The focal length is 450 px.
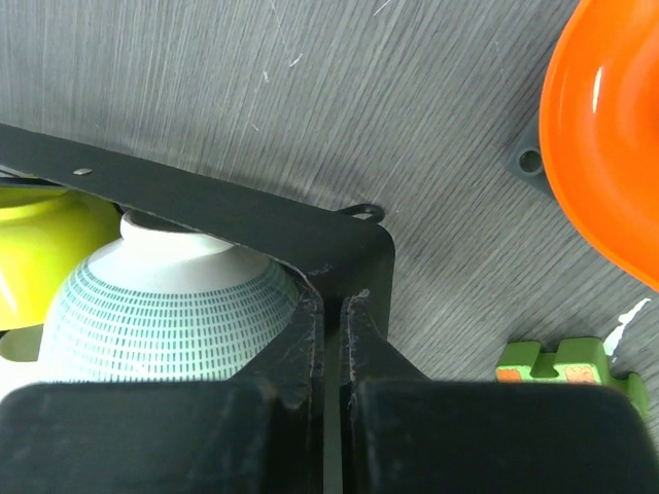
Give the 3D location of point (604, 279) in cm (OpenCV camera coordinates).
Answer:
(9.7, 1.1, 15.2)

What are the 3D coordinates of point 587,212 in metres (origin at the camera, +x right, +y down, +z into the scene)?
(0.071, -0.010, 0.120)

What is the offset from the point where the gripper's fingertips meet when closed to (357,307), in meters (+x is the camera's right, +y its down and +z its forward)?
(0.006, -0.003, -0.022)

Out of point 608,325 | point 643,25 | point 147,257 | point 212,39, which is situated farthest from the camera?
point 212,39

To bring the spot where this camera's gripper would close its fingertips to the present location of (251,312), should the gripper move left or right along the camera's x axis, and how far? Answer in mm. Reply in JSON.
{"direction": "left", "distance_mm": 33}

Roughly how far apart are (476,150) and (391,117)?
0.036 metres

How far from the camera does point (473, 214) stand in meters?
0.172

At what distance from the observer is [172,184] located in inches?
7.63

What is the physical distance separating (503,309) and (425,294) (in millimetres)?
34

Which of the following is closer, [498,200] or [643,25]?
[643,25]

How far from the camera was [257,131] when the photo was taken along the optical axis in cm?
21.9

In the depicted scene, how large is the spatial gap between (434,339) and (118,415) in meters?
0.183

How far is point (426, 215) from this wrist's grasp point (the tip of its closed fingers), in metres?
0.061

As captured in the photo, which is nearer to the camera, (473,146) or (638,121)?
(638,121)

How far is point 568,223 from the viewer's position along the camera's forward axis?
0.502 ft

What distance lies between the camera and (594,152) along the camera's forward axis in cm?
11.7

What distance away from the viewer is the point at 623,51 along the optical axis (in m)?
0.108

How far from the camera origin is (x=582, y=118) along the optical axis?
11.6 cm

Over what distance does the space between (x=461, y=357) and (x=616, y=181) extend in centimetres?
10.7

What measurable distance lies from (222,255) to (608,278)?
150mm

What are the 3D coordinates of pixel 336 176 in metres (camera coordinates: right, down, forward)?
(0.003, -0.032, 0.203)

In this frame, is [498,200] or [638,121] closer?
[638,121]

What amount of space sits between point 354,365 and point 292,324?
0.030 m

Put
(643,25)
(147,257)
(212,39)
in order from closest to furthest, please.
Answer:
(643,25) < (147,257) < (212,39)

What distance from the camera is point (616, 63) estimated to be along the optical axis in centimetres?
10.9

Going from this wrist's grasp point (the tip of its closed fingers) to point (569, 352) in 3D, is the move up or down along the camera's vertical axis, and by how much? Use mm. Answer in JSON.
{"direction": "down", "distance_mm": 18}

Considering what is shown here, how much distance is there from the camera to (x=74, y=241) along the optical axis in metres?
0.242
